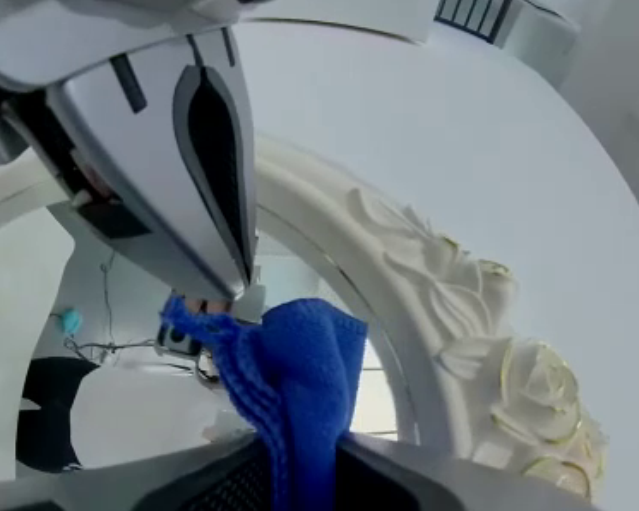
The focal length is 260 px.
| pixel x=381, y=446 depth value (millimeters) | 76 |
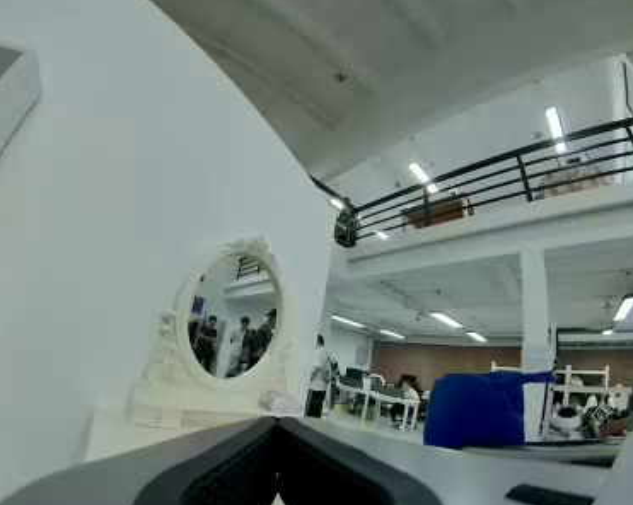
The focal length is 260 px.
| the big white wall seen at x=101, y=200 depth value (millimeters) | 744 |
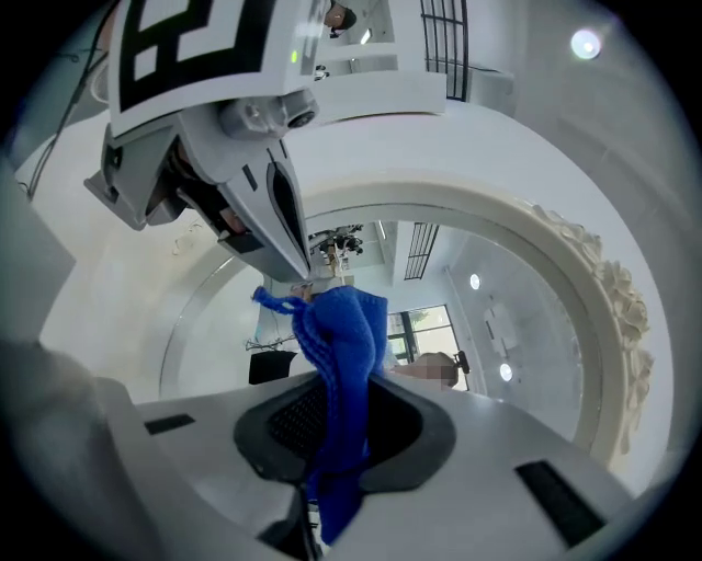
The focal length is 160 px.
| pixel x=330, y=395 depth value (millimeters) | 79 |
